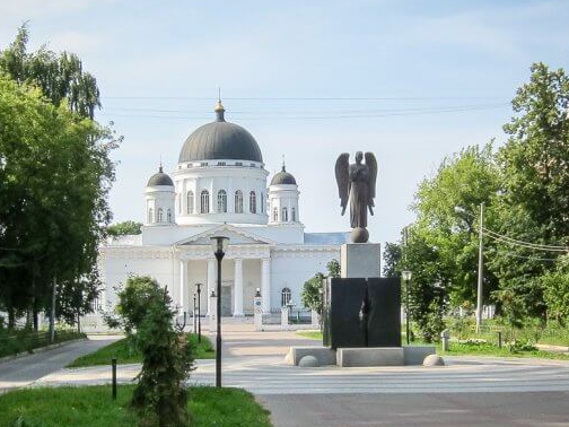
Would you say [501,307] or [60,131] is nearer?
[60,131]

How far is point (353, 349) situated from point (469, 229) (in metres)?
48.7

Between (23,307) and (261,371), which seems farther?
(23,307)

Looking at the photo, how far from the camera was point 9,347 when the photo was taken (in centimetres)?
3778

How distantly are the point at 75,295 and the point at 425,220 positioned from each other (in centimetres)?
2970

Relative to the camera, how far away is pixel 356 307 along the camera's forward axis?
2711 centimetres

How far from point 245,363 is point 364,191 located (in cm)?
660

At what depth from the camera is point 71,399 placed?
58.8 ft

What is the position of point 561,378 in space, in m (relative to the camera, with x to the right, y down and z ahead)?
(6.28, 3.75, 24.31)

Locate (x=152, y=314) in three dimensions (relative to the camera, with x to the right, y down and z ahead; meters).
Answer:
(-1.29, 0.99, 10.36)

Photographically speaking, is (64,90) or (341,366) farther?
(64,90)

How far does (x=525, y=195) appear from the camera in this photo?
5278 cm

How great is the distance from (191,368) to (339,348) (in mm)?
16640

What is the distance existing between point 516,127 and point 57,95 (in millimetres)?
22624

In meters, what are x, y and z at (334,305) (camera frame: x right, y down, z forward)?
(1.27, 2.33, 27.01)

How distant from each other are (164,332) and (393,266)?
5517 cm

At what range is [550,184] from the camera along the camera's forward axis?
172 ft

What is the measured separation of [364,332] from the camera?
27566 mm

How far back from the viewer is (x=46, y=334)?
1942 inches

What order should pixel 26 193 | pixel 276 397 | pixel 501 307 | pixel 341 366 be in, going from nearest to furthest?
1. pixel 276 397
2. pixel 341 366
3. pixel 26 193
4. pixel 501 307

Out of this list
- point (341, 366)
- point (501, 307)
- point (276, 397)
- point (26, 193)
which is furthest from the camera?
point (501, 307)

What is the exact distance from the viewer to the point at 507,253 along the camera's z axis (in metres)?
55.6

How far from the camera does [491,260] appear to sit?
58760mm
